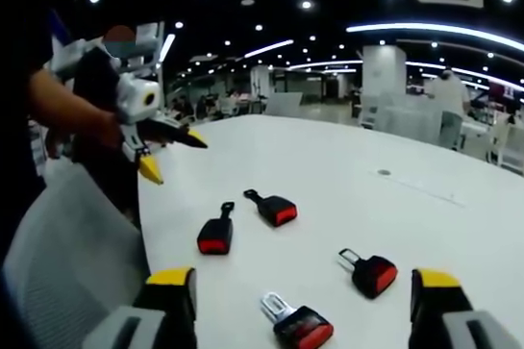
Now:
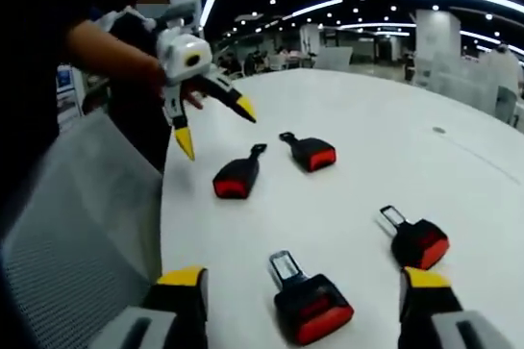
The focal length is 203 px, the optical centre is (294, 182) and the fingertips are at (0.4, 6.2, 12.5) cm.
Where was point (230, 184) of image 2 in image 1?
[212, 242]
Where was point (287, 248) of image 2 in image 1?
[273, 292]
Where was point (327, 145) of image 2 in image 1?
[288, 203]
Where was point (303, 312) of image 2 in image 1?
[297, 333]
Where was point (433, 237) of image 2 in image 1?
[383, 268]
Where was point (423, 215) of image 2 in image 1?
[374, 253]
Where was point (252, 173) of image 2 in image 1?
[228, 231]
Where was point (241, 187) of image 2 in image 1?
[222, 245]
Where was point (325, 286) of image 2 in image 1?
[309, 313]
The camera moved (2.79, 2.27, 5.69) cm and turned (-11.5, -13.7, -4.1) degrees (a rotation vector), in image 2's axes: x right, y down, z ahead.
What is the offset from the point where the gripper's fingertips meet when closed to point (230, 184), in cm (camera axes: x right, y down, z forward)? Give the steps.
Same point in image 1: (212, 242)
Lens distortion: too large to triangulate
Depth by eye: about 25.7 cm
Right of the camera: about -8.4 cm
Down from the camera: about 0.2 cm
From the fingertips = (right, down, depth) - fingertips = (-8.4, 0.2, 25.7) - (0.4, 6.2, 12.5) = (-8.8, -6.0, 13.2) cm
Between the fingers? no
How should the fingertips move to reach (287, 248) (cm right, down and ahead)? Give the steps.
Same point in image 1: (273, 292)
Lens distortion: too large to triangulate
Depth by eye: about 20.0 cm
Right of the camera: about -0.7 cm
Down from the camera: about 6.7 cm
From the fingertips = (right, down, depth) - fingertips = (-0.7, 6.7, 20.0) - (0.4, 6.2, 12.5) = (-1.1, 0.5, 7.5) cm
Between the fingers? no
